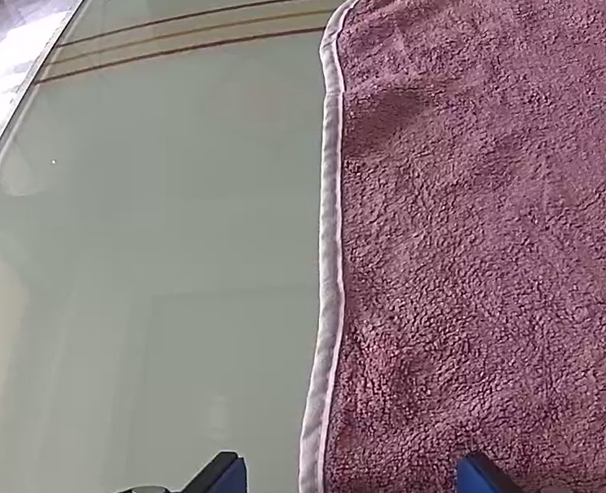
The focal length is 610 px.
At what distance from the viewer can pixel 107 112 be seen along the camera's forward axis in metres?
0.309

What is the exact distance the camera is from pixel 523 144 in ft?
0.773

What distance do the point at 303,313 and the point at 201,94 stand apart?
0.474 ft

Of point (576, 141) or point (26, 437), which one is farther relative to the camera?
point (576, 141)

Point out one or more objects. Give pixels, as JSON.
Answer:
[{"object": "pale green glass table", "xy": [151, 212]}]

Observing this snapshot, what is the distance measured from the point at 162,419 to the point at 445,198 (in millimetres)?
130

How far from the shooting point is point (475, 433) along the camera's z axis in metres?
0.168

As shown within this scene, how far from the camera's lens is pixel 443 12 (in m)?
0.306

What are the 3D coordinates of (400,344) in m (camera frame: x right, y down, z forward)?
(0.031, 0.031, 0.191)

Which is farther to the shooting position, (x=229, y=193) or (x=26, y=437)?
(x=229, y=193)

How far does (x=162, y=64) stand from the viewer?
0.326 m

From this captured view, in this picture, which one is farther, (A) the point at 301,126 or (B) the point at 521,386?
(A) the point at 301,126

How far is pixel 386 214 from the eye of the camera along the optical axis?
227 millimetres

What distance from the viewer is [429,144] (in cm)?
24.6

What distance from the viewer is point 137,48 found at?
0.345 m

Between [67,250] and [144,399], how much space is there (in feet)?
0.286

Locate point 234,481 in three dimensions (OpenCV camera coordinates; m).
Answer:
(-0.016, 0.051, 0.127)

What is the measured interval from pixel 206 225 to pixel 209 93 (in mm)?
89
